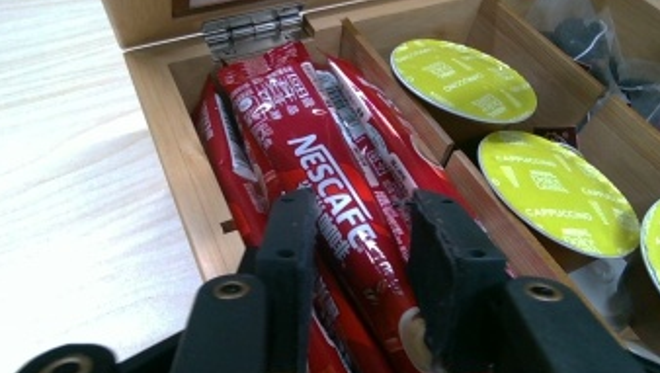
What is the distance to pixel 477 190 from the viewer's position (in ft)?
0.393

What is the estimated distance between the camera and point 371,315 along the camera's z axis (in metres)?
0.097

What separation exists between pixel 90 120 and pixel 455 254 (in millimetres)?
217

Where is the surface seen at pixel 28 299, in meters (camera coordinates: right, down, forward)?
(-0.119, 0.045, 0.162)

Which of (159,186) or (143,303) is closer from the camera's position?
(143,303)

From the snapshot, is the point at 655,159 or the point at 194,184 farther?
the point at 655,159

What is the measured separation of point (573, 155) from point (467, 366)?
102 millimetres

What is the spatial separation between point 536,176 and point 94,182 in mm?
187

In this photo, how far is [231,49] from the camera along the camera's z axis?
0.486ft

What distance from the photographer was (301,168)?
113 mm

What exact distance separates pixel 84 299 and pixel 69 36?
0.181 metres

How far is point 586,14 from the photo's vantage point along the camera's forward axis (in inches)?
7.08

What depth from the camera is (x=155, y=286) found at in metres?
0.170

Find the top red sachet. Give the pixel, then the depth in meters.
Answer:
(344, 196), 0.105 meters

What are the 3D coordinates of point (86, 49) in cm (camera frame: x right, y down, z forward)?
(-14.7, -8.3, 25.6)

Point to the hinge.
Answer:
(250,30)

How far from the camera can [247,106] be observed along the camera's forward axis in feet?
0.436

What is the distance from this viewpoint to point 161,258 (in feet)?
0.584

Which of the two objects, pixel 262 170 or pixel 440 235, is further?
pixel 262 170
